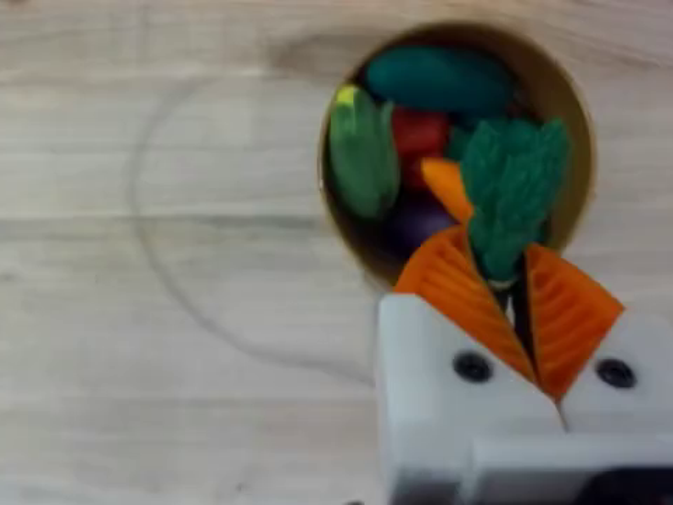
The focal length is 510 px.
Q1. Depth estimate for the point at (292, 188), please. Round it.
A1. Somewhere near 38 centimeters.

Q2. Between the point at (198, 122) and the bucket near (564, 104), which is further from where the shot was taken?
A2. The more distant is the point at (198, 122).

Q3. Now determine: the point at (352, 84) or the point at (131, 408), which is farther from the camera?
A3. It would be the point at (131, 408).

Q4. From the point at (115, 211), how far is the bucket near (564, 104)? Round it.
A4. Just about 32 centimeters.

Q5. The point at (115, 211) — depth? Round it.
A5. About 40 centimeters.

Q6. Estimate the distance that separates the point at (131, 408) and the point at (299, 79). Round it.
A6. It's about 28 centimeters.

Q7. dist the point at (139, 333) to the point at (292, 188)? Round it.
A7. The distance is about 16 centimeters.

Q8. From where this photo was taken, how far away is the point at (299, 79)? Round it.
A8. The camera is 38 centimeters from the point at (299, 79).

